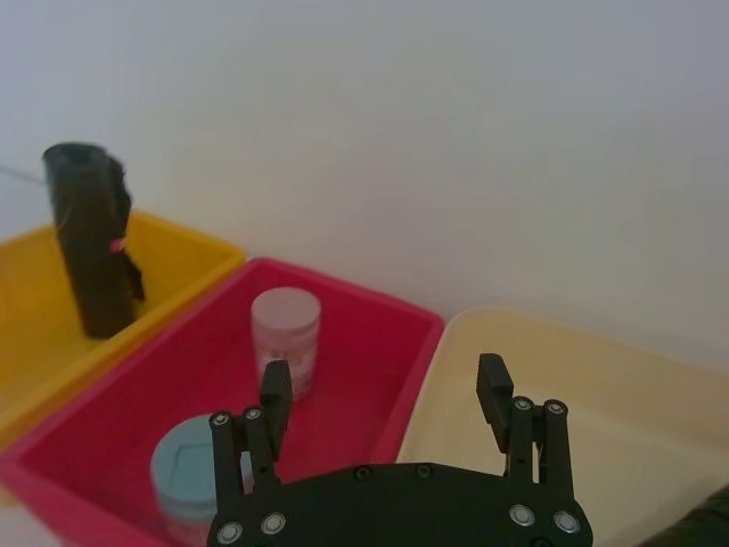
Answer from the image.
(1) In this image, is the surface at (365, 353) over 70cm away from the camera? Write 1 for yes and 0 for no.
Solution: 0
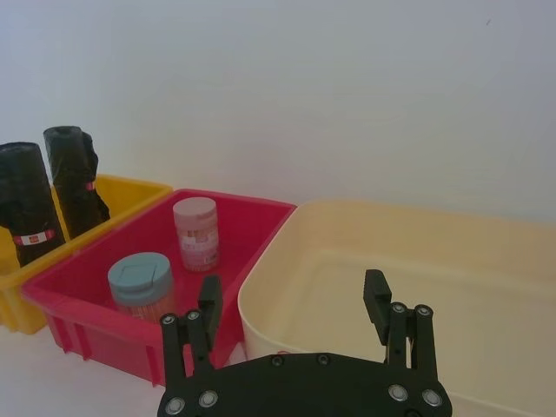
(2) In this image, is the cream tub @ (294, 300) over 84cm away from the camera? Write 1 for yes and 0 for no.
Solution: 0
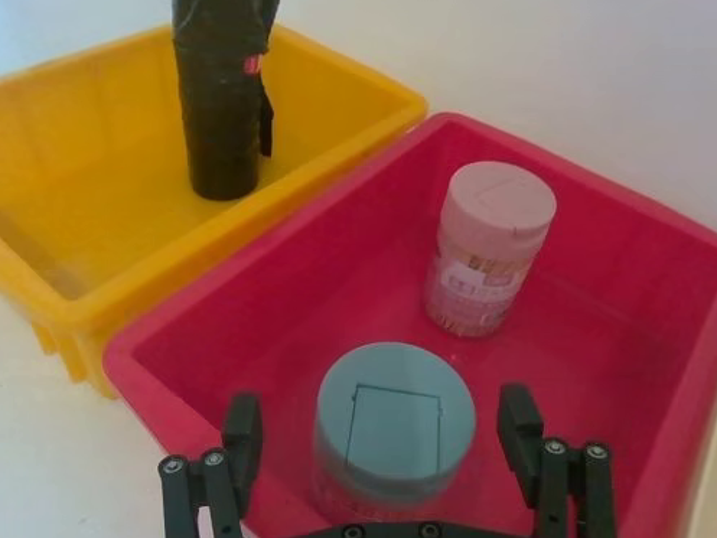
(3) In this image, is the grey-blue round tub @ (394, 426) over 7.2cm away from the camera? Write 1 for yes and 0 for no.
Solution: 1
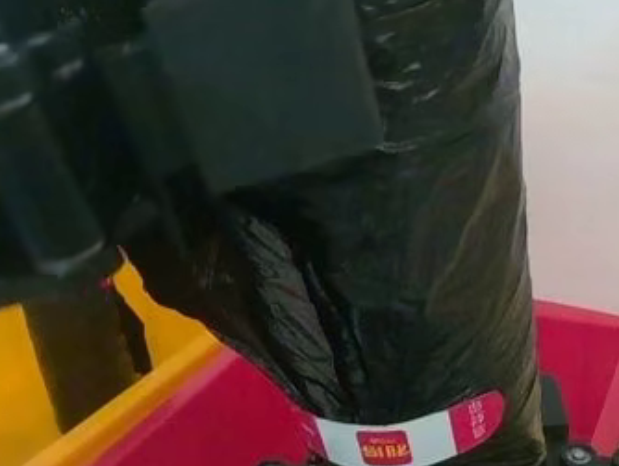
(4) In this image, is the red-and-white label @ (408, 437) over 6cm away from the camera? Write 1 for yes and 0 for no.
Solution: 1
